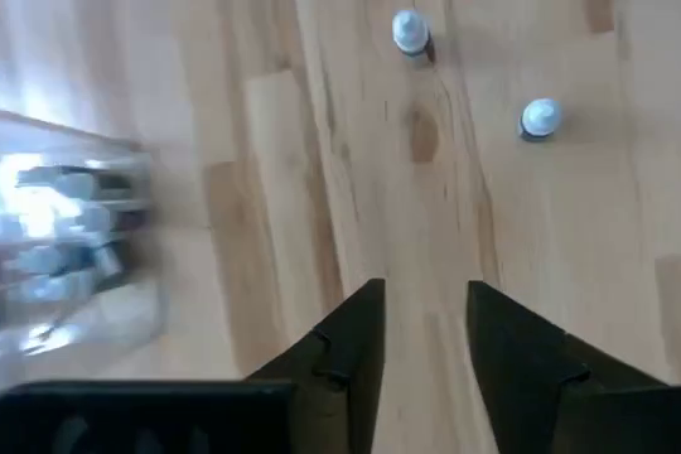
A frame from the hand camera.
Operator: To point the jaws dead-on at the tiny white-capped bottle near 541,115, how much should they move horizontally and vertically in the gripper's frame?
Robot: right 5.8 cm; up 4.1 cm
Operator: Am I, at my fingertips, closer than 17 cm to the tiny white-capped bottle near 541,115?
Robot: yes
